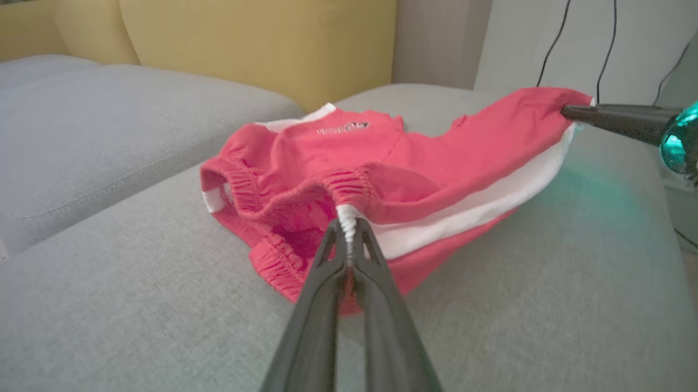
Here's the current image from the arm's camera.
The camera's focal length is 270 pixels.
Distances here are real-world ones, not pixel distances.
How much is the distance from the point at 92,340 to the point at 632,373?
Answer: approx. 0.301 m
How much is the distance from the point at 397,222 to the point at 244,233?
Answer: approx. 0.112 m
How much is the distance from the point at 424,106 to the point at 555,24?
Answer: approx. 0.609 m
How far does the point at 244,233 lie from the point of view of this shot?
Answer: approx. 0.192 m
Quick one: the point at 555,24 or the point at 397,222, which is farther out from the camera?
Answer: the point at 555,24
Out of the point at 424,106 and the point at 92,340, which one is the farther away?
Answer: the point at 424,106
